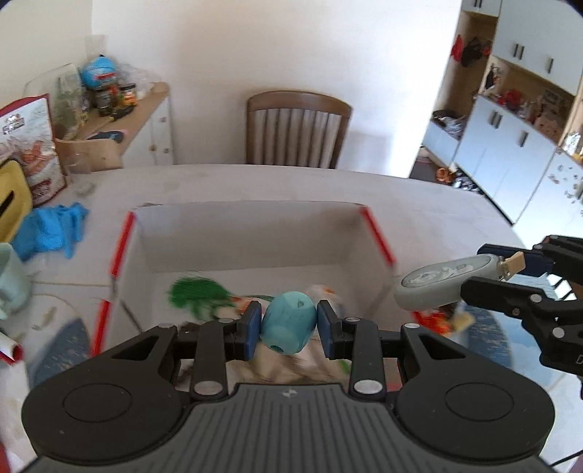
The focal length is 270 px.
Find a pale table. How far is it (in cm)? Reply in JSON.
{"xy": [437, 204], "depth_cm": 57.9}
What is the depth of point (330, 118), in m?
1.120
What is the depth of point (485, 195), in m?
2.110
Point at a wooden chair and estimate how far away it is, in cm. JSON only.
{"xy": [297, 127], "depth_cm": 114.2}
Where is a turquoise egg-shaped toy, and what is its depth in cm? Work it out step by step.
Location: (288, 322)
Opposite edges: (277, 352), (301, 292)
Apparent span = sqrt((301 - 277)^2 + (352 - 292)^2) = 65 px
Actual span ≈ 3.4 cm
Distance from the camera = focal length * actual span / apparent span = 270 * 3.4 / 65 = 14.1 cm
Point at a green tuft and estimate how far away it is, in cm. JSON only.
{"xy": [197, 293], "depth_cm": 32.7}
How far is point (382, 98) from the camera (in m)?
1.145
